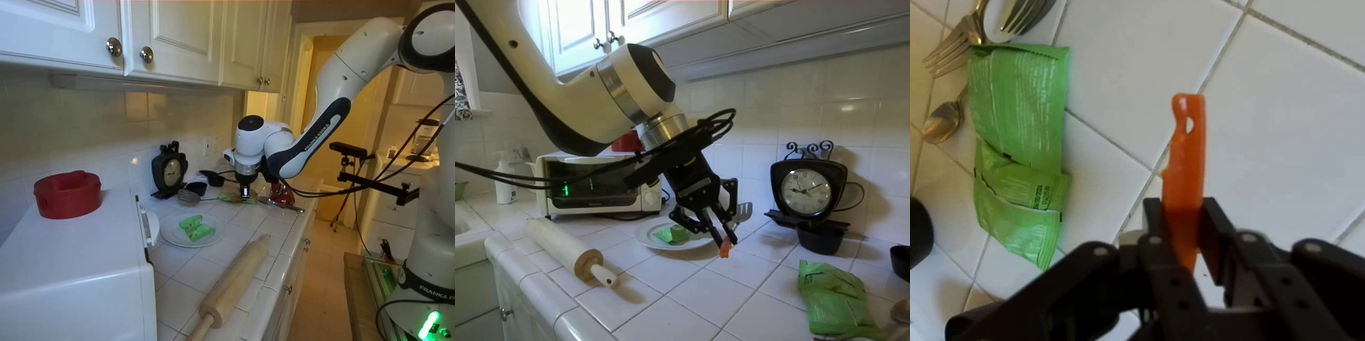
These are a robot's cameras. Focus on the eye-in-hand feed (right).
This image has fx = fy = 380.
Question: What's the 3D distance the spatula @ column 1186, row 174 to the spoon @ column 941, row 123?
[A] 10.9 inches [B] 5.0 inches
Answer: A

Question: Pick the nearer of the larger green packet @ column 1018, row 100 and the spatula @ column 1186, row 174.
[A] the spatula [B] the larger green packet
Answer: A

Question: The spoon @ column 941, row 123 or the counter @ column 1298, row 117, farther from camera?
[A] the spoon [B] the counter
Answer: A

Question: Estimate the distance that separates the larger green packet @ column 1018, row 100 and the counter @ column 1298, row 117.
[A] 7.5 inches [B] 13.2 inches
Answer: A

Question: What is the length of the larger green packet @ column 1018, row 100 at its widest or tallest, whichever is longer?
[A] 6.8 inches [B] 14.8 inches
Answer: A

